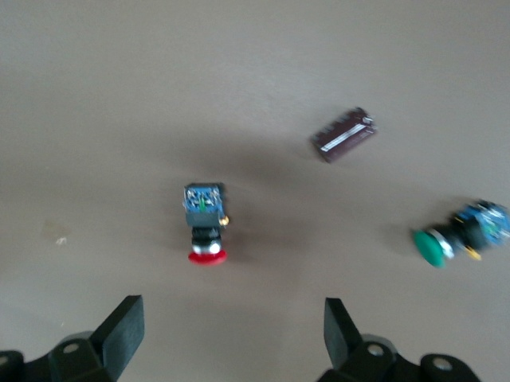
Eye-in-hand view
Input: Can the hand, opened 1cm, get around the small dark block seen at 355,126? Return a boolean.
Output: false
Input: What would a ruler say the small dark block seen at 355,126 is, lengthwise (centimetres)? Round it. Just the number.
Output: 5
